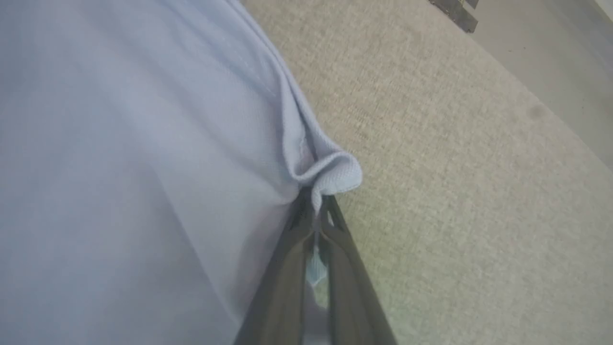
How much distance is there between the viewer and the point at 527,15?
545 mm

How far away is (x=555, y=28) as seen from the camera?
1.864 ft

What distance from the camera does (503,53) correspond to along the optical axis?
0.534 meters

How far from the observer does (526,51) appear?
0.551m

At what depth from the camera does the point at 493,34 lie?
525mm

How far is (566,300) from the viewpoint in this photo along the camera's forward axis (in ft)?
0.446

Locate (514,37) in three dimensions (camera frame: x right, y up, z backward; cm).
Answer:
(49.0, 32.2, -53.9)

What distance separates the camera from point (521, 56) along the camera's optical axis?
21.56 inches

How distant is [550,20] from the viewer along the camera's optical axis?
22.16 inches

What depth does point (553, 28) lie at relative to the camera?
0.567 m
